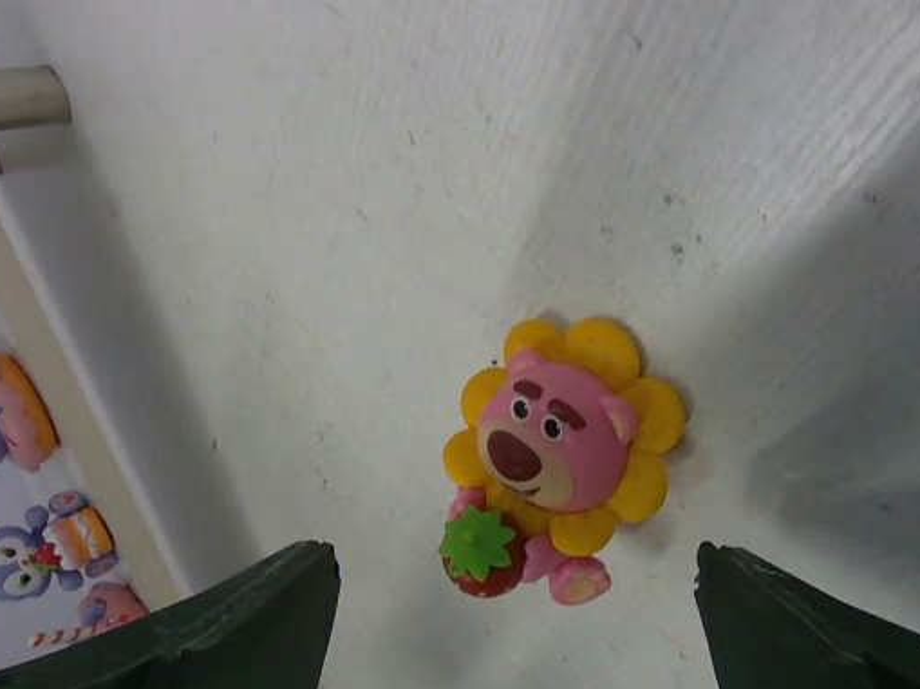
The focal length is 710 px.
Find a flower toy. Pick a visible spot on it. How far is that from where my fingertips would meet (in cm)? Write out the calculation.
Where the fingertips would meet: at (508, 521), depth ≈ 14.9 cm
Flower toy: at (555, 460), depth ≈ 15.4 cm
Ahead = object depth − fingertip depth = 15.4 − 14.9 = 0.5 cm
Right of the fingertips ≈ 1.0 cm
Down from the fingertips ≈ -1.3 cm
Distance = √(ahead² + right² + down²) = √(0.5² + 1.0² + (-1.3)²) = 1.7 cm
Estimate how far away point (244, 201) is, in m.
0.26
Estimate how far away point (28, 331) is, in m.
0.32
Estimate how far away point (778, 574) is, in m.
0.11
